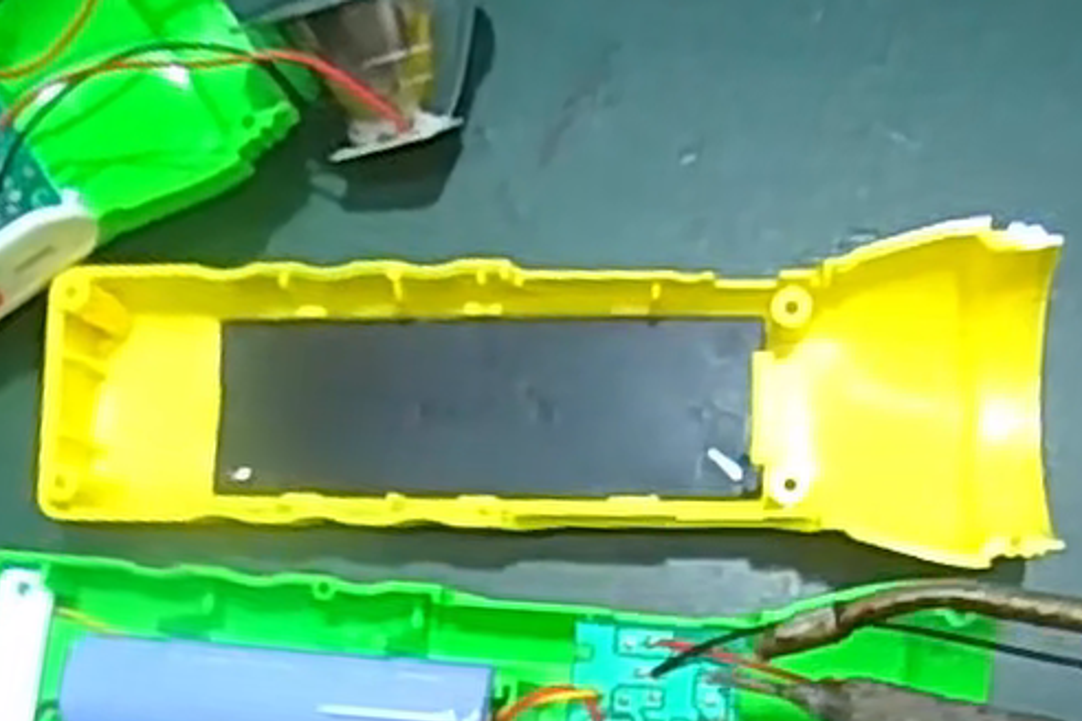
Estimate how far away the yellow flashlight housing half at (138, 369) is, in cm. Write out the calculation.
Opposite edges: (40, 388), (1039, 388)
Real size ≈ 16.5 cm
Size in the image = 1039 - 40 = 999 px
Focal length ≈ 1540 px
Distance = focal length · real size / size in the image = 1540 · 16.5 / 999 = 25.4 cm
